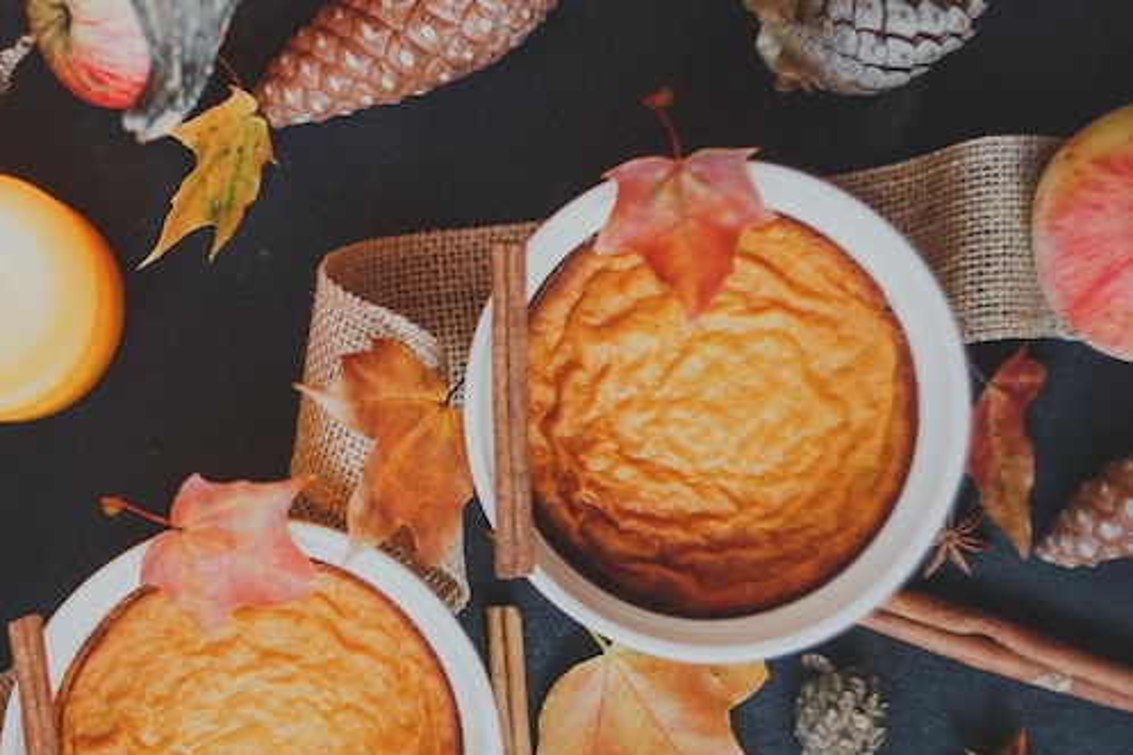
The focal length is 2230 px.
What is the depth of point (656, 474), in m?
0.521
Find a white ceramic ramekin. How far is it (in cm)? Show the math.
Position in the image: (906, 510)
Endpoints: (601, 633), (924, 264)
Size in pixels = sqrt((924 - 601)**2 + (633 - 264)**2) = 490 px
Real size ~ 11.0 cm
Depth = focal length * real size / size in pixels = 2230 * 11.0 / 490 = 50.1 cm
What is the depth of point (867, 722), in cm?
56.2
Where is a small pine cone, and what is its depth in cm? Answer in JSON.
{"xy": [840, 747], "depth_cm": 56.1}
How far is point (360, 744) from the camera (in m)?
0.528
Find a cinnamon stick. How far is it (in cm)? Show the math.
Position in the image: (510, 410)
Endpoints: (508, 242), (515, 576)
Size in pixels = sqrt((515 - 508)**2 + (576 - 242)**2) = 334 px
Real size ~ 7.4 cm
Depth = focal length * real size / size in pixels = 2230 * 7.4 / 334 = 49.4 cm
